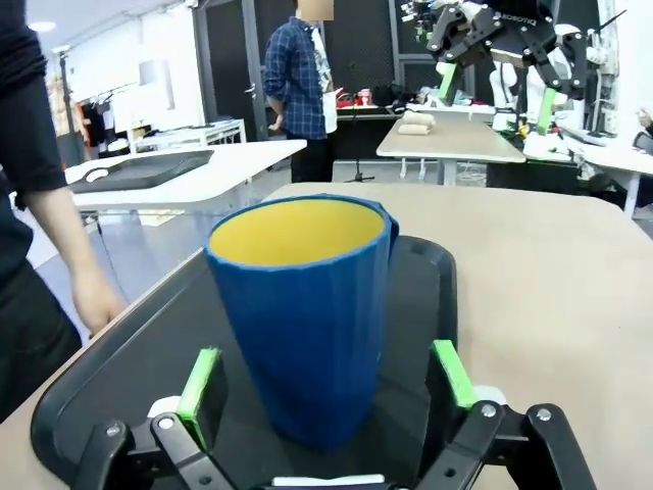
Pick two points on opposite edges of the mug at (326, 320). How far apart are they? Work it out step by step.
Physical size ≈ 7.1 cm
Edge pixels: (224, 306), (383, 329)
Apparent size = √((383 - 224)² + (329 - 306)²) = 161 px
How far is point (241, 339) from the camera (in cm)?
15.3
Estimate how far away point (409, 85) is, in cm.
405.7
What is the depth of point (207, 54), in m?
4.487
